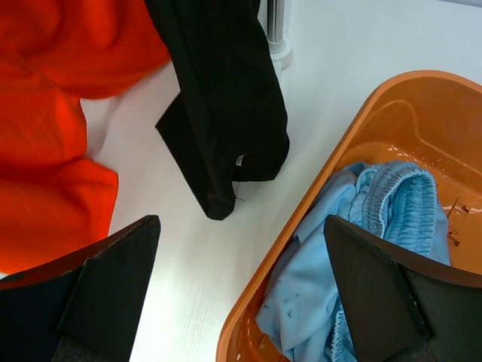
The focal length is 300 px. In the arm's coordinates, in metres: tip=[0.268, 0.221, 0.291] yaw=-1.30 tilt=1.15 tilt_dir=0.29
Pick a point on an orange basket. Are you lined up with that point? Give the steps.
Orange basket: at (420, 118)
Going straight down, the gripper lands at: (254, 253)
Error right in the image ≈ 0.207 m
Error up in the image ≈ 0.150 m
Image right, in the arm's axes = (cos(yaw), sin(yaw)) = (cos(-1.30), sin(-1.30)) = (0.267, -0.964)
Image up, in the arm's axes = (-sin(yaw), cos(yaw)) = (0.964, 0.267)
Move = error right × image right + error up × image up = 0.207 × (0.267, -0.964) + 0.150 × (0.964, 0.267) = (0.200, -0.159) m
Goal = tip + move = (0.268, 0.221) + (0.200, -0.159) = (0.468, 0.062) m
Length of the move = √(0.200² + (-0.159)²) = 0.256 m
Lined up (within 0.02 m)? 0.256 ≥ 0.02, so no
